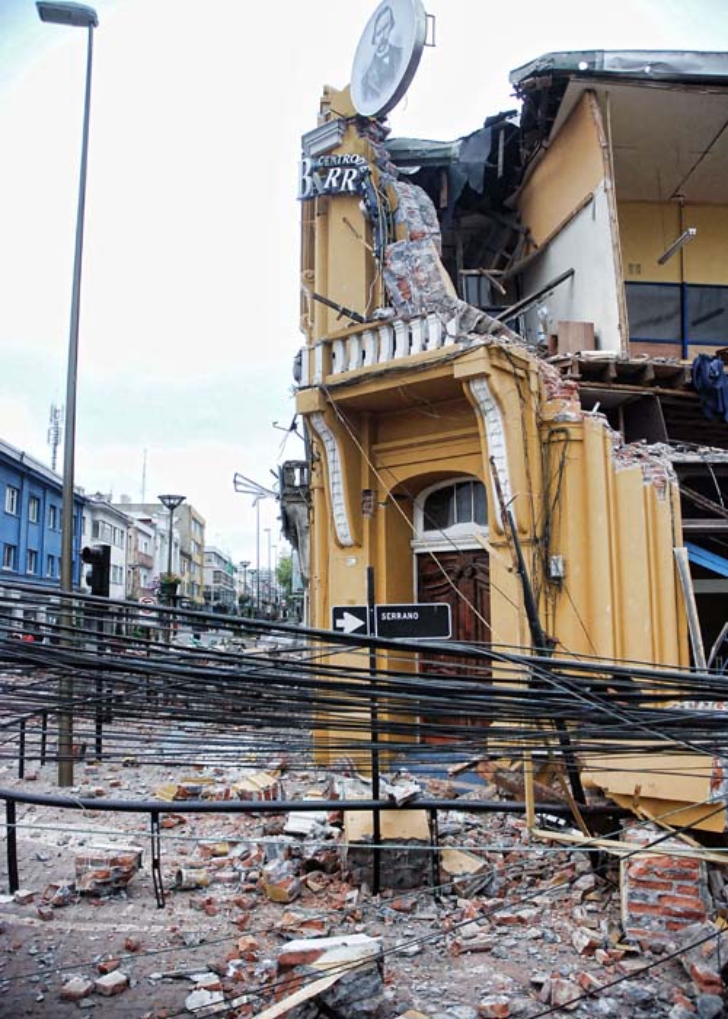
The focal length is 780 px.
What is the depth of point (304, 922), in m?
5.779
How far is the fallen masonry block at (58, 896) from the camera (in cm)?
630.9
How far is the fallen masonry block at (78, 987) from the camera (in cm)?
484.0
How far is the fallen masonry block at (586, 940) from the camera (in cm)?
551.2
